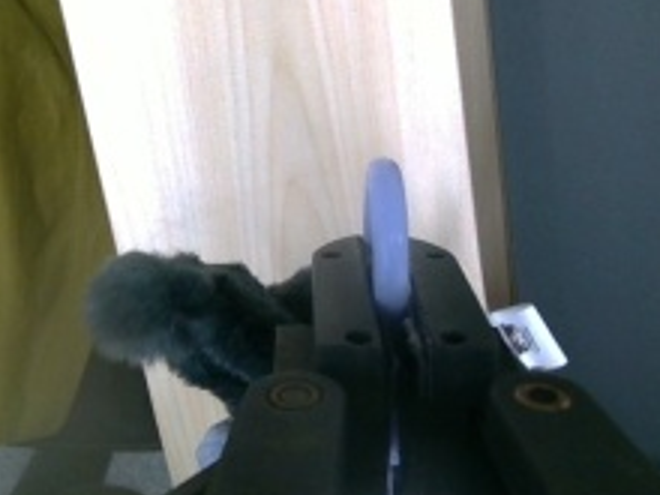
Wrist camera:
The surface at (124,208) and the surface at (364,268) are 15.2 centimeters apart.
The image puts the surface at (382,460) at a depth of 8.0 centimeters.
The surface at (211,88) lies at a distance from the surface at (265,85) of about 1.8 centimeters.
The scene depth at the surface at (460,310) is 8.7 centimeters.
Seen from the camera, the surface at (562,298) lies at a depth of 22.4 centimeters.
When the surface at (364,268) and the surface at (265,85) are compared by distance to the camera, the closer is the surface at (364,268).
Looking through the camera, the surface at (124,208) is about 23.2 centimeters away.
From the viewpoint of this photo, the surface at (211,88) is 21.6 centimeters away.
